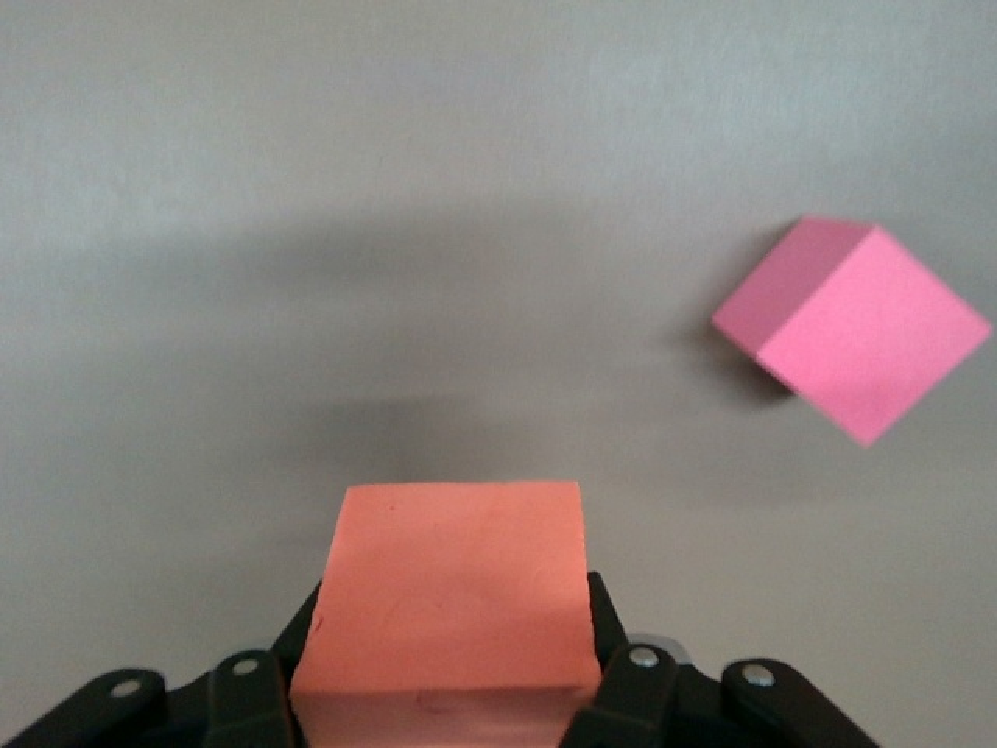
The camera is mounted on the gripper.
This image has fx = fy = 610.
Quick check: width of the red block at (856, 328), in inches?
~3.2in
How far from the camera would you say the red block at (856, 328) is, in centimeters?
~21.5cm
